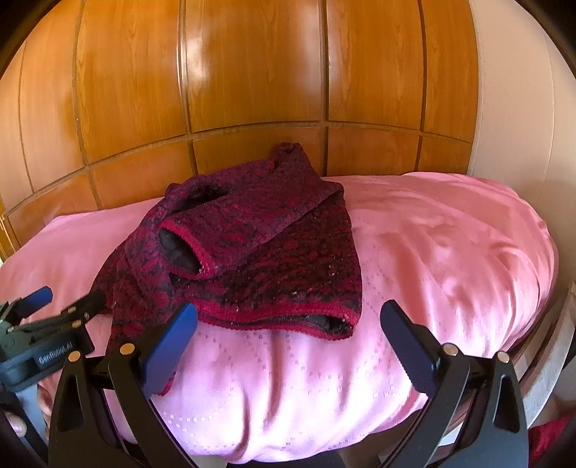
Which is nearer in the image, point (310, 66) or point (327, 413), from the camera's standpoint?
point (327, 413)

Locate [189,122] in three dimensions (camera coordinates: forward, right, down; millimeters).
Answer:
(527, -281, -341)

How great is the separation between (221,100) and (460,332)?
0.709 meters

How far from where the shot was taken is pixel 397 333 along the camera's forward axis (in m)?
0.088

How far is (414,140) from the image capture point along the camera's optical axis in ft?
2.187

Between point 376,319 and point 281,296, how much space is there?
0.330ft

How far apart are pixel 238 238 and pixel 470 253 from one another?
385 millimetres

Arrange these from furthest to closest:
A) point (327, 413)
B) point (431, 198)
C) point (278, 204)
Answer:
point (431, 198)
point (278, 204)
point (327, 413)

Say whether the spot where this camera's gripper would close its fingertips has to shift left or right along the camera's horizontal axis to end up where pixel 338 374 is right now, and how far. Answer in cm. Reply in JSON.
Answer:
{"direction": "right", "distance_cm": 4.4}

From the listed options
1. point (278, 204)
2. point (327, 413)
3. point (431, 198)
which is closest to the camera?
point (327, 413)

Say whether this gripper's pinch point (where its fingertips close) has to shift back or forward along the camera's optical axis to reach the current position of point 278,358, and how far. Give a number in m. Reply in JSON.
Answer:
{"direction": "forward", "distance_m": 0.047}

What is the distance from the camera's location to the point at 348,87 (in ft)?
1.760

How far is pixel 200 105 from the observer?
1.659 feet

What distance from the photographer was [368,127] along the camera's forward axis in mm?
625

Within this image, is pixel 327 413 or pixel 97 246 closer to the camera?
pixel 327 413

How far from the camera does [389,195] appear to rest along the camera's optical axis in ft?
1.581

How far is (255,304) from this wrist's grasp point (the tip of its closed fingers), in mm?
75

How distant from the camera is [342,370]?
0.166 metres

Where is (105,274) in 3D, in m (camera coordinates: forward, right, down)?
(0.223, -0.245, 0.045)

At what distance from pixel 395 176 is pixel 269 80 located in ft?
1.608

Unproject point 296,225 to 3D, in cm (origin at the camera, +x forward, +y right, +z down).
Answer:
(32.1, 1.5, -2.2)

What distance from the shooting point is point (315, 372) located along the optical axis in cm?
16.6

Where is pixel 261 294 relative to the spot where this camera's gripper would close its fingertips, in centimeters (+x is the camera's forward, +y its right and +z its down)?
(7.4, -2.5, 1.4)

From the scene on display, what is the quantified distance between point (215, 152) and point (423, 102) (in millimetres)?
748

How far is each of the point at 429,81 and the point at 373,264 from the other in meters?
0.773

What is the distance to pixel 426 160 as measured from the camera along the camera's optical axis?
0.721 m

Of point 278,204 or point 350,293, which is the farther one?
point 278,204
